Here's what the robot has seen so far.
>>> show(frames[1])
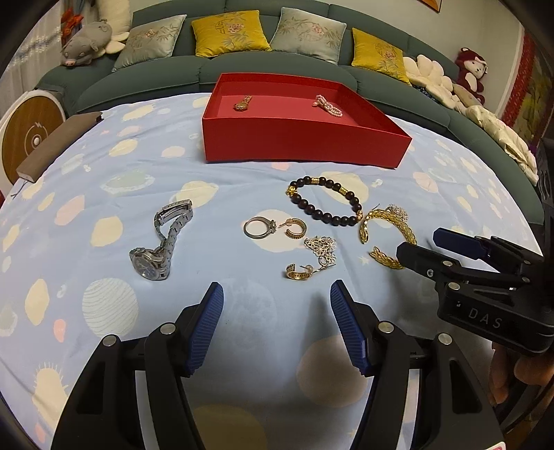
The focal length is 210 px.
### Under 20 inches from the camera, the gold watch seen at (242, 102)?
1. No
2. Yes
2. Yes

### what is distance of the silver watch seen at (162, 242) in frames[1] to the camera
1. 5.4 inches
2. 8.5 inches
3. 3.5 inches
1. 5.4 inches

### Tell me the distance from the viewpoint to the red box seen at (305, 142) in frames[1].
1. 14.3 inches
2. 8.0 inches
2. 8.0 inches

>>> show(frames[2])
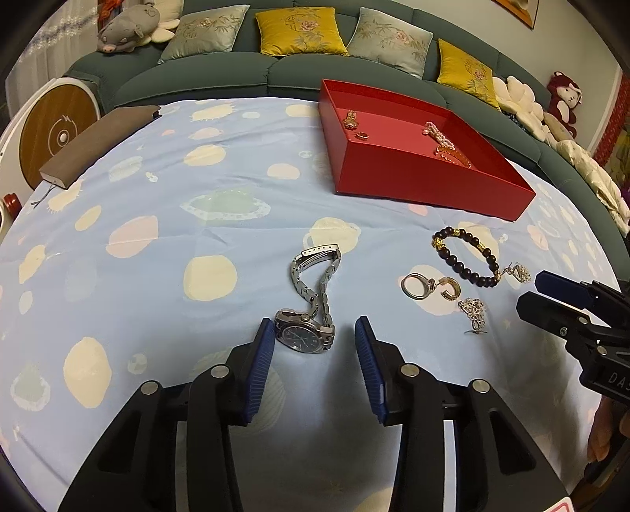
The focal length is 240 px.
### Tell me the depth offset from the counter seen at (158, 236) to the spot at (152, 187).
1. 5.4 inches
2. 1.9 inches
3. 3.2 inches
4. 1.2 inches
4. 1.2 inches

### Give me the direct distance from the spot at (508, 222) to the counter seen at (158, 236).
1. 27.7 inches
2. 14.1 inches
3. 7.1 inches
2. 14.1 inches

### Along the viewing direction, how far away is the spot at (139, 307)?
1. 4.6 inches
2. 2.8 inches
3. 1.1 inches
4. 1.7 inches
1. 4.6 inches

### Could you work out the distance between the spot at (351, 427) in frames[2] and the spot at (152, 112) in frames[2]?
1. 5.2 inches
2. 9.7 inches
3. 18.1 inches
3. 18.1 inches

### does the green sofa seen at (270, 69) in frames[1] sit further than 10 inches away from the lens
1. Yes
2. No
1. Yes

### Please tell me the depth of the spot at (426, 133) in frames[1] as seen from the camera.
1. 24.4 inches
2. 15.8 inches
2. 15.8 inches

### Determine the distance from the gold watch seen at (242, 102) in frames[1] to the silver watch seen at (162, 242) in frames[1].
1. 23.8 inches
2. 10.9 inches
2. 10.9 inches

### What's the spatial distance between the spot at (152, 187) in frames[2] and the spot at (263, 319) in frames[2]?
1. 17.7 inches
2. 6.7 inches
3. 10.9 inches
2. 6.7 inches

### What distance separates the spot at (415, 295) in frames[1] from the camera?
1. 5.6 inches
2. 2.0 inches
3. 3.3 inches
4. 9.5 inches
1. 5.6 inches

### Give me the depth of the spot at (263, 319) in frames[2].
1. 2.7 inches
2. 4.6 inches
2. 4.6 inches

